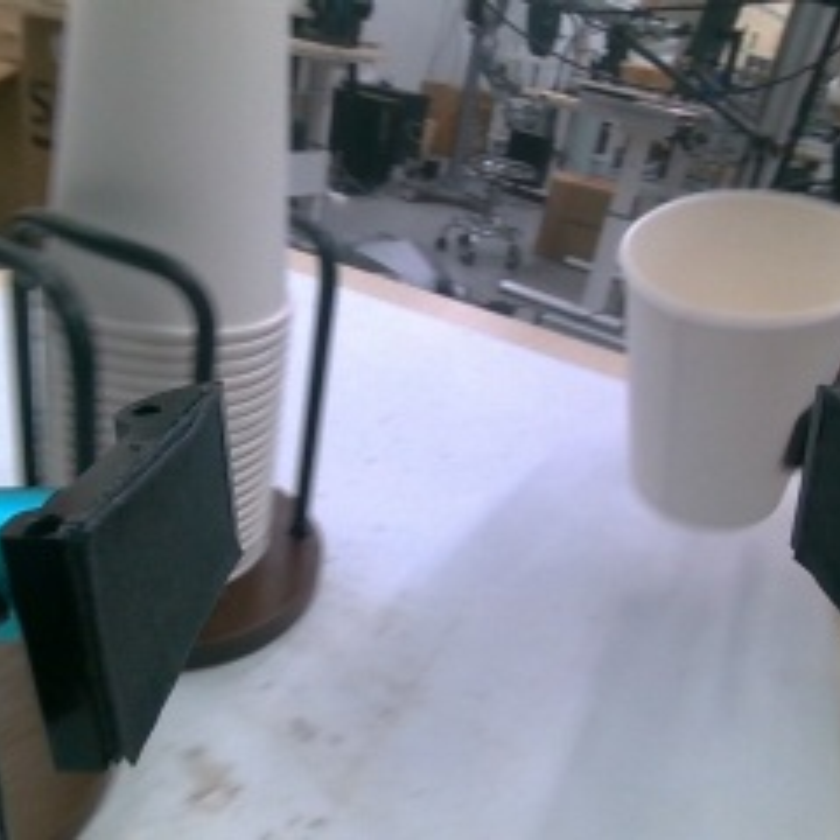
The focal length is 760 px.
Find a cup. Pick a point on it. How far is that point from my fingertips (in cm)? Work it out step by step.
Where the fingertips would meet: pixel (517, 461), depth ≈ 11.2 cm
Cup: pixel (754, 267), depth ≈ 24.7 cm
Ahead = object depth − fingertip depth = 24.7 − 11.2 = 13.5 cm
Right of the fingertips ≈ 9.1 cm
Down from the fingertips ≈ -5.5 cm
Total distance = √(ahead² + right² + down²) = √(13.5² + 9.1² + (-5.5)²) = 17.2 cm
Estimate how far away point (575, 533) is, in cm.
35.7
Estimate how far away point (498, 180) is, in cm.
429.9
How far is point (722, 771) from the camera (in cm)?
24.4
